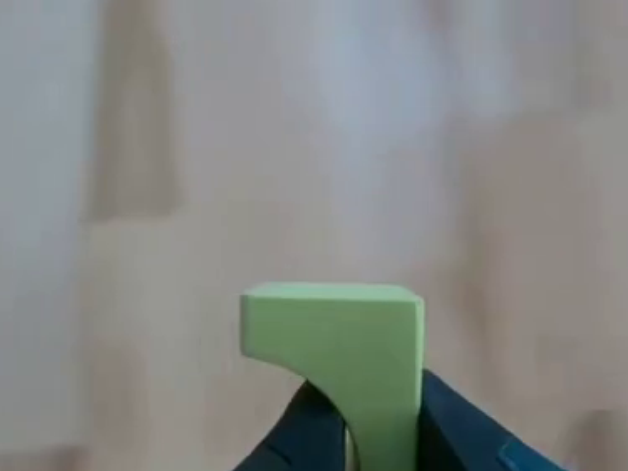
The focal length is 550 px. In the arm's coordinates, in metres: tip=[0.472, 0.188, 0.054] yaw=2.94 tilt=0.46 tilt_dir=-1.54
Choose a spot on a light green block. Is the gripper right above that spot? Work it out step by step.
Light green block: pixel (334, 327)
Spot straight below the gripper: (375, 381)
Offset right in the image ~ -0.006 m
Offset up in the image ~ 0.012 m
Image right, in the arm's axes = (cos(yaw), sin(yaw)) = (cos(2.94), sin(2.94)) = (-0.980, 0.200)
Image up, in the arm's axes = (-sin(yaw), cos(yaw)) = (-0.200, -0.980)
Move = offset right * image right + offset up * image up = -0.006 * (-0.980, 0.200) + 0.012 * (-0.200, -0.980) = (0.003, -0.013) m
Goal = tip + move = (0.472, 0.188) + (0.003, -0.013) = (0.475, 0.175) m
Length of the move = sqrt(0.003**2 + (-0.013)**2) = 0.013 m
Lined up (within 0.02 m)? 0.013 < 0.02, so yes
